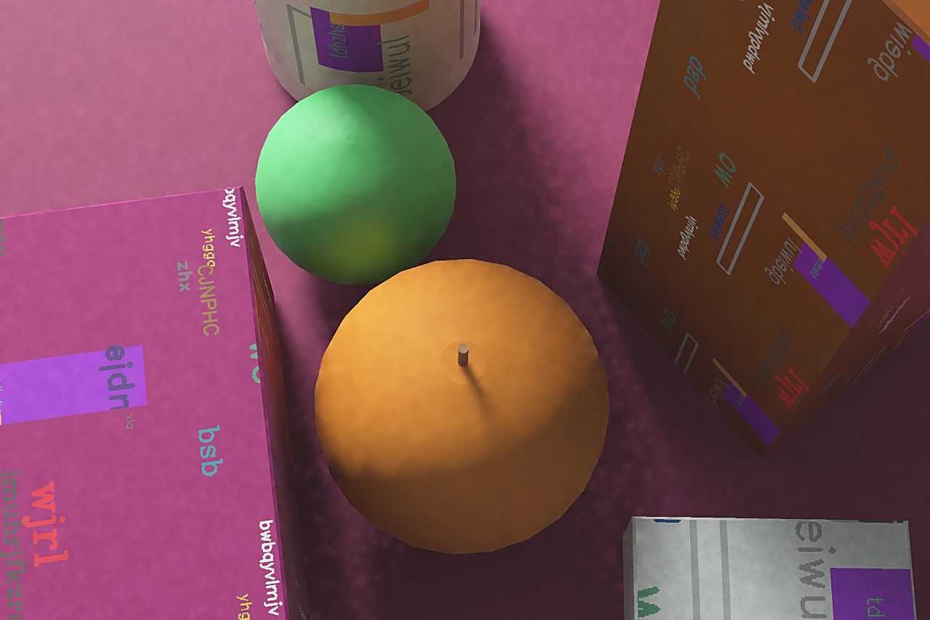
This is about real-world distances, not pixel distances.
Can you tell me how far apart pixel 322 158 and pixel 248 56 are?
0.089 m

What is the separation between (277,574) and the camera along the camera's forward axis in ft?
1.173

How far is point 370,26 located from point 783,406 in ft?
0.496

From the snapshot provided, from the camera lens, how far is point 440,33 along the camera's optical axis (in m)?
0.448

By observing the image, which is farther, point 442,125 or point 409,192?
point 442,125

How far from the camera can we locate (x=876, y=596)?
40.7cm

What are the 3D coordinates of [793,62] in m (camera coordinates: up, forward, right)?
(0.047, 0.296, 0.062)

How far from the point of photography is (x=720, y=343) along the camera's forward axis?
41.7 centimetres

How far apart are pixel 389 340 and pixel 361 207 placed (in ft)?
0.156

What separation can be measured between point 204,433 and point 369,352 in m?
0.046

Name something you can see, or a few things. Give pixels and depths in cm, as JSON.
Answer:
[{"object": "ball", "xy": [355, 184], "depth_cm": 41.7}]

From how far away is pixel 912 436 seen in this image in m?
0.450

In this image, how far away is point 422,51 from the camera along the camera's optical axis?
1.479 feet

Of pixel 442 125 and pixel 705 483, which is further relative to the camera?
pixel 442 125

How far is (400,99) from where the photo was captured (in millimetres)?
435

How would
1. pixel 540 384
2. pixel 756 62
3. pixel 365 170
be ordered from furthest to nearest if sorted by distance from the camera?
pixel 365 170 → pixel 540 384 → pixel 756 62

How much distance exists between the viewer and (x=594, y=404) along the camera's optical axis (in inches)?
15.59

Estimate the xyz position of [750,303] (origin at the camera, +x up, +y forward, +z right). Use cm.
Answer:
(0.2, 38.3, 7.0)
